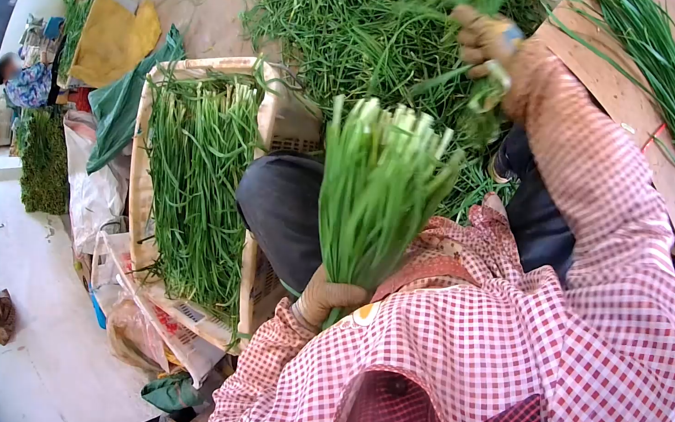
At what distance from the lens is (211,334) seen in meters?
0.64

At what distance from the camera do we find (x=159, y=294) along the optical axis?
0.70 metres

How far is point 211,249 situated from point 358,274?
0.43 m

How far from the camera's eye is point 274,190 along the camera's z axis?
0.41 metres

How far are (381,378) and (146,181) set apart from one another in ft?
2.70

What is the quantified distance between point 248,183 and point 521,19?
827 millimetres

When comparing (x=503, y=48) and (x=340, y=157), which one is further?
(x=340, y=157)

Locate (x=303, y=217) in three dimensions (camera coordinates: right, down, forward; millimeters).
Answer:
(-51, 10, 417)

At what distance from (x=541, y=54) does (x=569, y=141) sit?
0.09 m

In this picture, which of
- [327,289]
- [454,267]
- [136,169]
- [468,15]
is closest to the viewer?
[468,15]

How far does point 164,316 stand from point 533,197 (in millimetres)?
1052

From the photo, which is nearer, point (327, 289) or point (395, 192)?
point (395, 192)

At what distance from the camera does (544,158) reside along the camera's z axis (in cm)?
23.7

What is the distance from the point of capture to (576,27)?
0.762ft

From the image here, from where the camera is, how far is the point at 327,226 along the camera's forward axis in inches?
13.80

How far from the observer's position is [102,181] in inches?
42.83

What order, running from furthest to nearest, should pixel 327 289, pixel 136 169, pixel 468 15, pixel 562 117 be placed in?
pixel 136 169
pixel 327 289
pixel 468 15
pixel 562 117

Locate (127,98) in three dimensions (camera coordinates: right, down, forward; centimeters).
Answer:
(-93.6, -45.7, 90.6)

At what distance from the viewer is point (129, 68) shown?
1.10m

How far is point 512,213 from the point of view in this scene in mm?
361

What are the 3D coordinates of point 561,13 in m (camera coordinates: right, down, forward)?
(0.328, -0.285, 0.235)

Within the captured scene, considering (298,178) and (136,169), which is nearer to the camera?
(298,178)

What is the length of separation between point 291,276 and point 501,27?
0.43 meters
